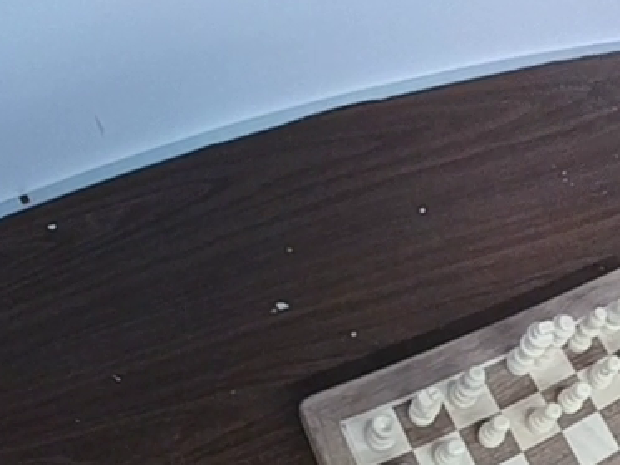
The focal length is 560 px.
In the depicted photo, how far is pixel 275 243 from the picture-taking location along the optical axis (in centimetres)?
42.9

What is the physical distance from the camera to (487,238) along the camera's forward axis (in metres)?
0.43

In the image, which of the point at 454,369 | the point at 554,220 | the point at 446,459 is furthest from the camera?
the point at 554,220

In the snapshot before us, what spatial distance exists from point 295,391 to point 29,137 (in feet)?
1.03

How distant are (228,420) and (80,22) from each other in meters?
0.31

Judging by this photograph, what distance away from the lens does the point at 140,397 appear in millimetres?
357

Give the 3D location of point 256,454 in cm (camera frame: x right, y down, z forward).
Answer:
(-3.4, 13.9, 33.3)

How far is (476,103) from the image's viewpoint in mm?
519

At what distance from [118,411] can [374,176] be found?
0.896 ft

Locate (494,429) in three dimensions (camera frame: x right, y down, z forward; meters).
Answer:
(0.105, 0.111, 0.293)

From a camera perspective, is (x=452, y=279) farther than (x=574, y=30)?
No

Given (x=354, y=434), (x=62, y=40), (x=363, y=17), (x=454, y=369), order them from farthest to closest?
(x=363, y=17), (x=62, y=40), (x=454, y=369), (x=354, y=434)

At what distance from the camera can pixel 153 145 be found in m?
0.51

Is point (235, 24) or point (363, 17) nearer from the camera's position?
point (235, 24)

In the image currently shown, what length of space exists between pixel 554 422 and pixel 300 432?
15.9 centimetres

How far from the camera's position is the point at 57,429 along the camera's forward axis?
0.34 m

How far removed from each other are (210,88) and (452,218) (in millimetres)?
239

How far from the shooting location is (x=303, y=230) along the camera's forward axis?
0.43 m

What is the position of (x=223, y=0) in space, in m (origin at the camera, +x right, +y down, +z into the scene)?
(-0.069, -0.186, 0.422)

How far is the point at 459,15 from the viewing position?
20.19 inches

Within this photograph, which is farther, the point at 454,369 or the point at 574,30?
the point at 574,30

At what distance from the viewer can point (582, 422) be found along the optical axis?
311 millimetres

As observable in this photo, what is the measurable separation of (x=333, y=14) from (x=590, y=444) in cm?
39.4
